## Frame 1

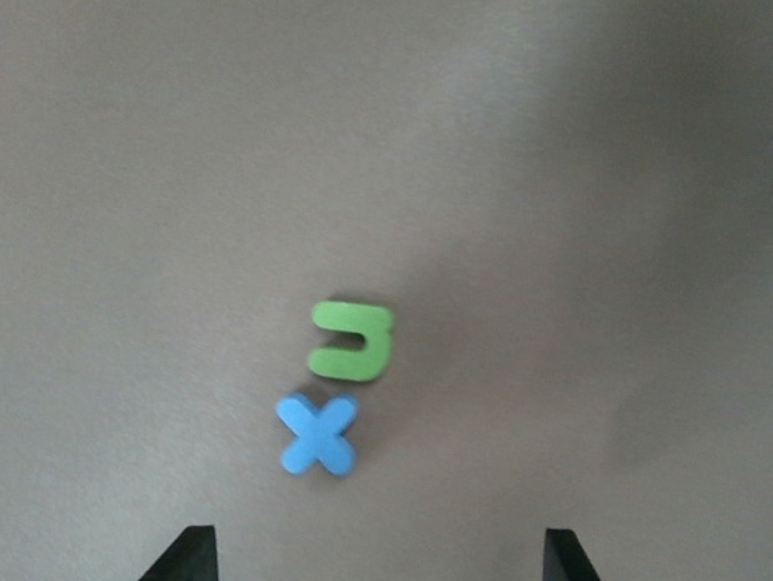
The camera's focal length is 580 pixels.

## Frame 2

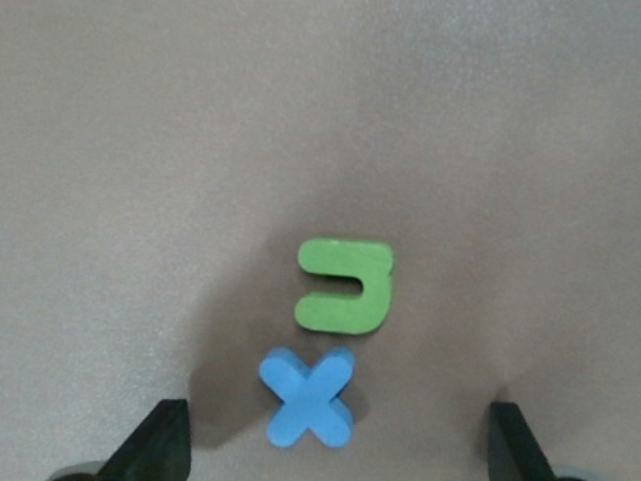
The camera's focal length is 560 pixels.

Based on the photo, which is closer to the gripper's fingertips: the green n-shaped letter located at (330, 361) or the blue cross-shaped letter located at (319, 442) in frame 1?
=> the blue cross-shaped letter
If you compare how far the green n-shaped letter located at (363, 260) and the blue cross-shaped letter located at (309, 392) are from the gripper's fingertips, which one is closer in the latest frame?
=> the blue cross-shaped letter
